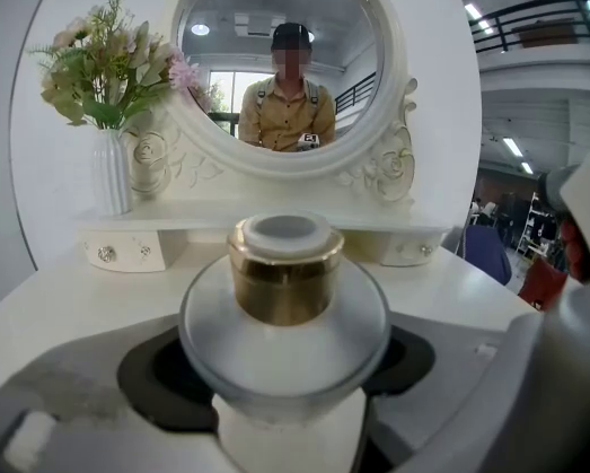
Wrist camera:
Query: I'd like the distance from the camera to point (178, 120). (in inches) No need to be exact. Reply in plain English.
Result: Roughly 8in.
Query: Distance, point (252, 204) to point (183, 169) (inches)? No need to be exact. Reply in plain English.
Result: I'd say 6in.
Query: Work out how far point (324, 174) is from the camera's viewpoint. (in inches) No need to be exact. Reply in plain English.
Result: 13in or so.
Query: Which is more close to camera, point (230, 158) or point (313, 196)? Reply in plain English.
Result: That would be point (230, 158).
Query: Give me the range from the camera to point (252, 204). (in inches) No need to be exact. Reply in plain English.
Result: Point (252, 204) sits about 12in away.
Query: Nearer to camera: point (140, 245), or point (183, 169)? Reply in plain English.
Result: Point (140, 245) is the nearer one.
